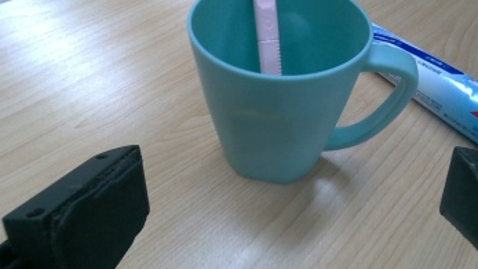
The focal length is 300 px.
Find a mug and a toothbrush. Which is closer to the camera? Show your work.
Mug: at (287, 98), depth ≈ 12.7 cm
Toothbrush: at (267, 32), depth ≈ 16.6 cm
Depths: 12.7 < 16.6
Closer: mug
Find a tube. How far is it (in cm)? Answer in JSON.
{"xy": [464, 104], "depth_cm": 22.3}
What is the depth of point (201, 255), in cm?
17.7
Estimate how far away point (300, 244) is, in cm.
18.4
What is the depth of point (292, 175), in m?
0.20
